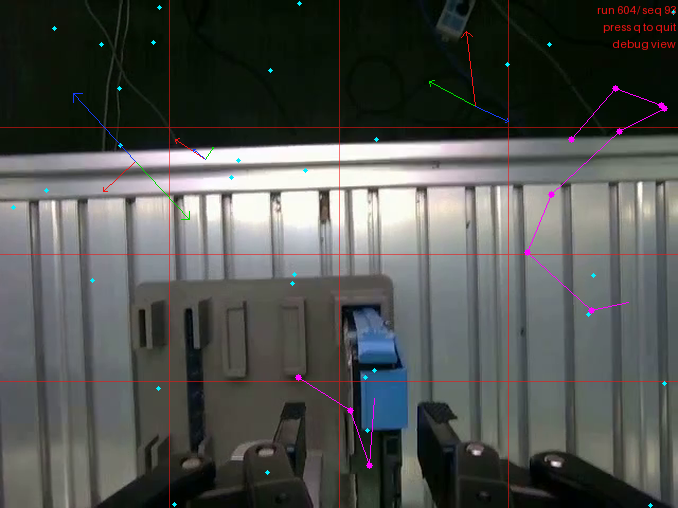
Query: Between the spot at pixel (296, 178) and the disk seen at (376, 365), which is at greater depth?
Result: The spot at pixel (296, 178).
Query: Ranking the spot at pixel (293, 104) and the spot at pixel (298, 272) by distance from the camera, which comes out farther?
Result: The spot at pixel (293, 104).
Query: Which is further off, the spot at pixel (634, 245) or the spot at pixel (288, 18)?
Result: The spot at pixel (288, 18).
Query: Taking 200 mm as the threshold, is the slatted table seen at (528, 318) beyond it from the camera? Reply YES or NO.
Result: YES.
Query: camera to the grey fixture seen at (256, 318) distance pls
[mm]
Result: About 336 mm.
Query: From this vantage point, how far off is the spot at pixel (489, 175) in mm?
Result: About 344 mm.
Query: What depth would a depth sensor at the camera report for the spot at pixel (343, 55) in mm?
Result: About 1162 mm.
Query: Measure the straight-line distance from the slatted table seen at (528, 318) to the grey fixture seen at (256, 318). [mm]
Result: About 223 mm.
